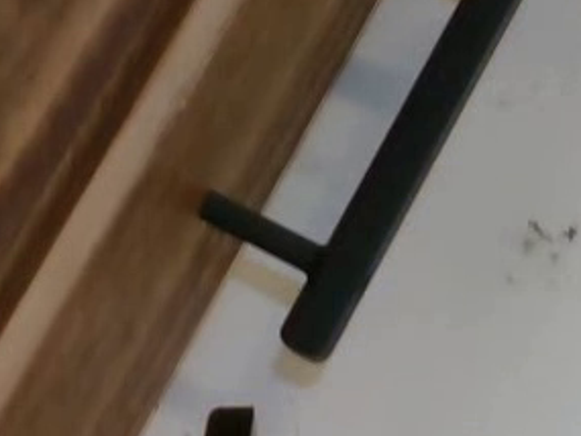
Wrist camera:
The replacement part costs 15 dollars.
Going by depth from the camera, is the spot at pixel 54,329 the nearer one relative to the spot at pixel 237,170? True or false?
True

camera to the spot at pixel 166,143 distance pls
Answer in a sentence.
Judging by eye, the spot at pixel 166,143 is 33.3 centimetres from the camera.

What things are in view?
Black bar handle, brown wooden piece, white surface, small black shape at the bottom edge

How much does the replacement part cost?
The replacement part costs 15 dollars.

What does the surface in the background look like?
It is a plain white or pale grey surface with a few dark smudges.

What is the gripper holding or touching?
Nothing that can be seen

The spot at pixel 559,428 closer than the spot at pixel 78,176? True or false?
False

